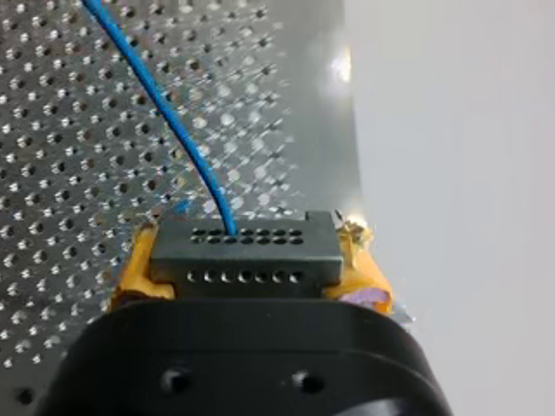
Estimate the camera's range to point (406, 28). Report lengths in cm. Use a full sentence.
In this image, the depth of point (406, 28) is roughly 38.6 cm.
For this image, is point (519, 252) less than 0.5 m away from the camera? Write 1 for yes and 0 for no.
1
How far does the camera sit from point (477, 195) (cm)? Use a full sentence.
In this image, the depth of point (477, 195) is roughly 39.8 cm.
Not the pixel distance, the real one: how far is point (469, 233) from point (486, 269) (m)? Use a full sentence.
The 3D distance between point (469, 233) and point (486, 269) comes to 0.031 m.
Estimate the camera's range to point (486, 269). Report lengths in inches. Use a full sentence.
Point (486, 269) lies at roughly 15.8 in from the camera.
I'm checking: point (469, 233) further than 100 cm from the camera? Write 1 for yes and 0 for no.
0
